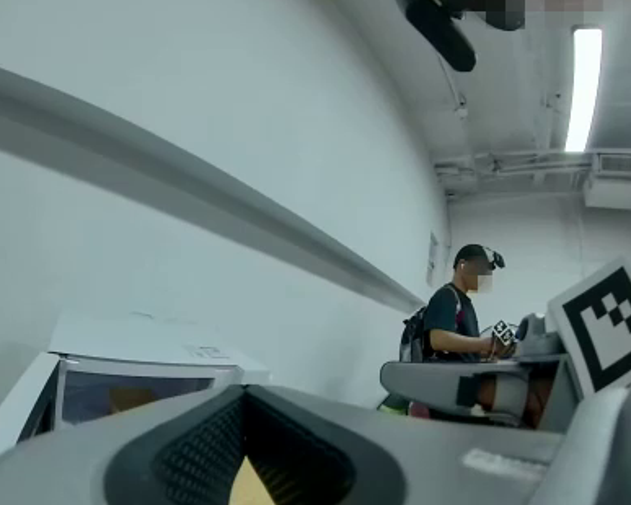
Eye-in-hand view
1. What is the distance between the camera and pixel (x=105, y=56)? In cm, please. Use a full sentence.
Pixel (x=105, y=56) appears at a camera distance of 38.5 centimetres.
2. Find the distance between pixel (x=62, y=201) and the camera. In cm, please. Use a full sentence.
Pixel (x=62, y=201) has a depth from the camera of 42.6 centimetres.
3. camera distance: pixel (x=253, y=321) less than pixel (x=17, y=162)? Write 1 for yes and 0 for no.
0
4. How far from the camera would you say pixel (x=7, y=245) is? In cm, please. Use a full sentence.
Along the camera's viewing axis, pixel (x=7, y=245) is 30.5 centimetres out.
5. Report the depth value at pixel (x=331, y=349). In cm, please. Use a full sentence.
Pixel (x=331, y=349) sits 145.3 centimetres from the camera.
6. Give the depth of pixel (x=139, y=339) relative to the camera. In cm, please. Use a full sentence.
In this image, the depth of pixel (x=139, y=339) is roughly 38.8 centimetres.
